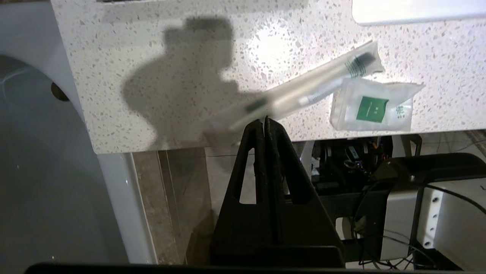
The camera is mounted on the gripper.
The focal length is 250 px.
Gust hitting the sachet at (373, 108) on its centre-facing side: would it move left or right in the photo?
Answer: right
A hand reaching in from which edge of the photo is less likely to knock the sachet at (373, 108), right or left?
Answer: left
